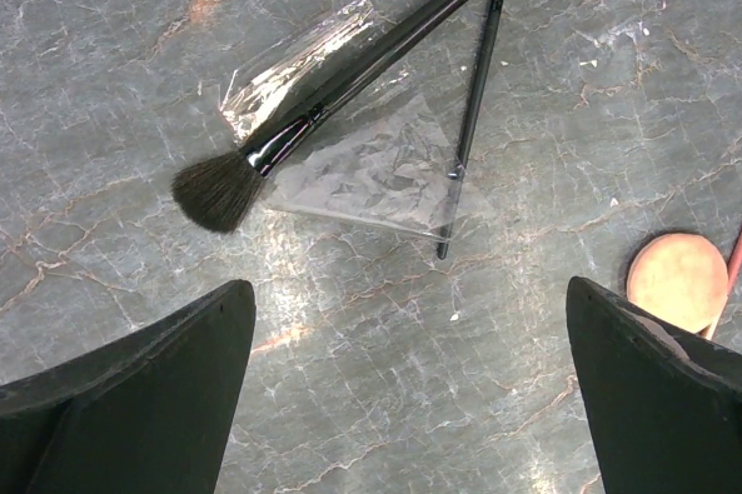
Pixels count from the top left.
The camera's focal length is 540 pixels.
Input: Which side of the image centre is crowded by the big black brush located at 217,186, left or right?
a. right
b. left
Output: b
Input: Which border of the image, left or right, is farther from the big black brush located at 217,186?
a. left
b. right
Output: b
